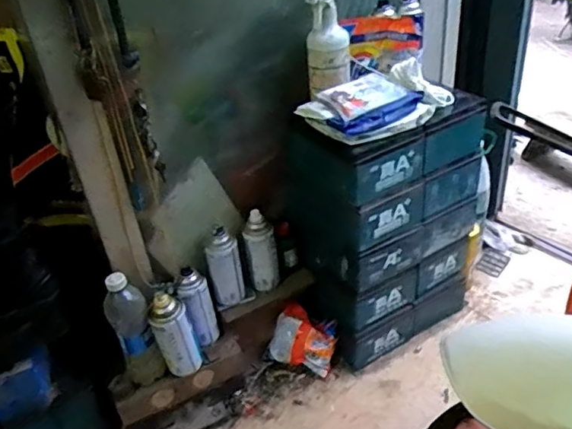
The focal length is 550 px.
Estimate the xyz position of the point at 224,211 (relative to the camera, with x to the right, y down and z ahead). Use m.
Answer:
(-0.113, -0.005, 0.990)

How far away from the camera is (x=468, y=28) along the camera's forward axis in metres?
1.308

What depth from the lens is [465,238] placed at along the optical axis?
114.3cm

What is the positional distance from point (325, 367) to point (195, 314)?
28.6 centimetres

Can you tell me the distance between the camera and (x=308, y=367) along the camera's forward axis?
3.552 feet

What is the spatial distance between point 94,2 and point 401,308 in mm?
780

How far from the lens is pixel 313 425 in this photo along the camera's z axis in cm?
102.3

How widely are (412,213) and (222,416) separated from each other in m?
0.521

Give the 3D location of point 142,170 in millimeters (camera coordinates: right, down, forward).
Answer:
(-229, -70, 867)

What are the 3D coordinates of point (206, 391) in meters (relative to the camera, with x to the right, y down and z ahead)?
(-0.150, 0.332, 1.024)

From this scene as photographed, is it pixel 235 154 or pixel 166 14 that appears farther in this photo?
pixel 235 154

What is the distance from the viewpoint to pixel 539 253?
1398 mm

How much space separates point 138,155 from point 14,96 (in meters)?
0.203

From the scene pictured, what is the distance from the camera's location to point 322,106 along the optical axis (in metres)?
0.877

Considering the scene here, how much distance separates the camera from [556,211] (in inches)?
62.73

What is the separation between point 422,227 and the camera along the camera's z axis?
103.5 cm

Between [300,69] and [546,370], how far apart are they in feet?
2.335

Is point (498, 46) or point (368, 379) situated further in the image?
point (498, 46)

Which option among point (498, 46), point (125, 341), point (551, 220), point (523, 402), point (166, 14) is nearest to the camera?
point (523, 402)

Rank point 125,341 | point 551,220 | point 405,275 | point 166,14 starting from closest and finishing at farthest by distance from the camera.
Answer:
point 166,14 → point 125,341 → point 405,275 → point 551,220

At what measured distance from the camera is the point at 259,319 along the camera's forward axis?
1.090m

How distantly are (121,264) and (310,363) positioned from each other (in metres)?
0.421
